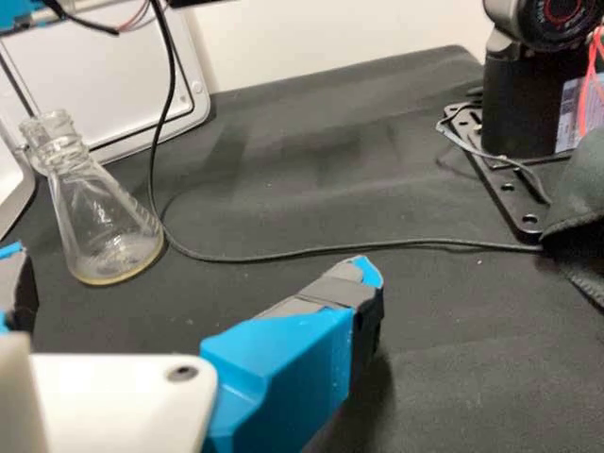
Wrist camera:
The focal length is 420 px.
Which one's further back, point (x=337, y=167) or point (x=249, y=108)? Reply in plain English. The more distant is point (x=249, y=108).
Which would the camera see as farther away: point (x=125, y=248) or point (x=458, y=158)? Reply in plain English. The more distant is point (x=458, y=158).
Estimate, in the real 3D scene, the distance from point (x=337, y=167) to point (x=125, y=248). Reply in plain English. 0.219 meters or so.
Say whether point (x=86, y=310) is located less than 0.17 meters from the camera that shot this. Answer yes or no. no
